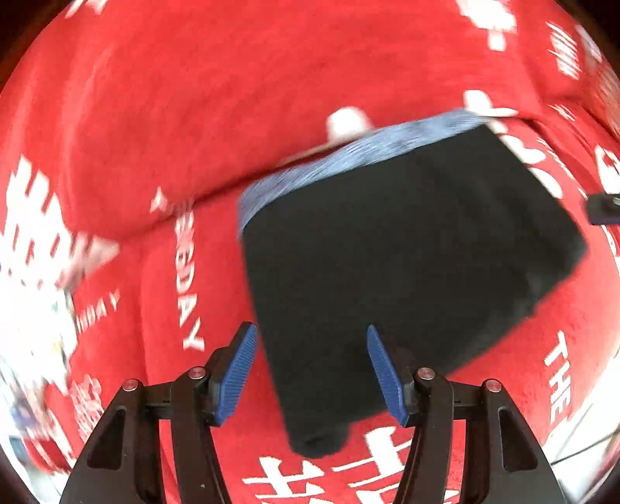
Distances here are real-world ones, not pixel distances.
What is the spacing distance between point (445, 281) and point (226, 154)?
27.0 cm

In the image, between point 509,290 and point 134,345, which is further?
point 134,345

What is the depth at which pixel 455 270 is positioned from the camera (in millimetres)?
155

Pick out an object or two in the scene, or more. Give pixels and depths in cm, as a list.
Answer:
- pants (391, 268): 17.2 cm
- blue-grey waistband (349, 159): 22.0 cm
- red blanket (194, 97): 19.0 cm

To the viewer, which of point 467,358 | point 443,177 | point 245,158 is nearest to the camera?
point 467,358

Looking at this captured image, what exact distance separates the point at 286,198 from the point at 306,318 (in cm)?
11.8

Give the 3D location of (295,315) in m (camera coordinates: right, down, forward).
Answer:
(-0.012, 0.037, 0.180)

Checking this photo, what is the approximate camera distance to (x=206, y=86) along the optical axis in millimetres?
184

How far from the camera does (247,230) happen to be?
0.23 meters

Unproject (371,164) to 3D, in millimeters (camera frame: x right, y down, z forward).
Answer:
(56, -96, 212)

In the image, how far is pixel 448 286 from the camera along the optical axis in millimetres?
153

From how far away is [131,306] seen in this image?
328 mm

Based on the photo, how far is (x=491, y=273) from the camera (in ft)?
0.47

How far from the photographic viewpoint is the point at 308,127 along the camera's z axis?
10.04 inches

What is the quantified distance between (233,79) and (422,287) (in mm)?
265

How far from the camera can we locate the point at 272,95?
0.21 m

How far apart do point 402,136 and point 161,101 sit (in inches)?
10.23

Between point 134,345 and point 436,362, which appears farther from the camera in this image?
point 134,345
